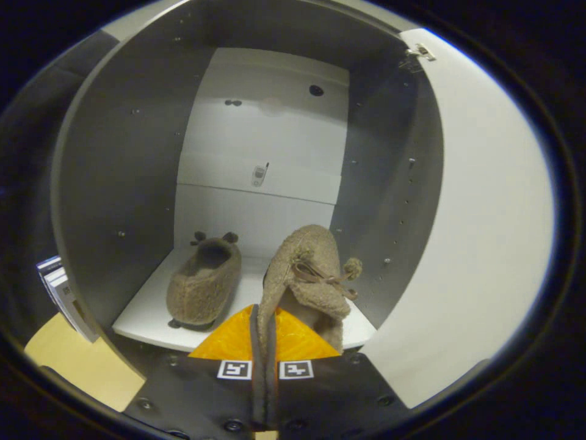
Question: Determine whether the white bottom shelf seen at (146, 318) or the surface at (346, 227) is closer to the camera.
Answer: the white bottom shelf seen at (146, 318)

